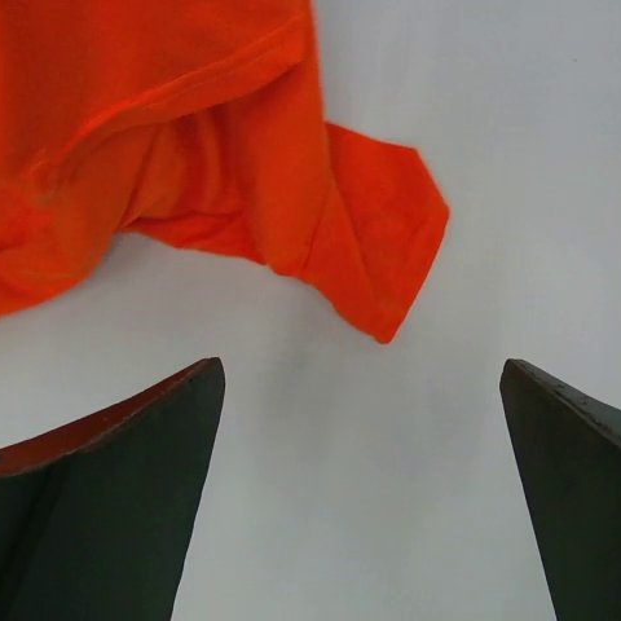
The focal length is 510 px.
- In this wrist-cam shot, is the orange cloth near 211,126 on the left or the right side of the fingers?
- Looks like left.
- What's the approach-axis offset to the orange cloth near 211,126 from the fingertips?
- Around 197 millimeters forward.
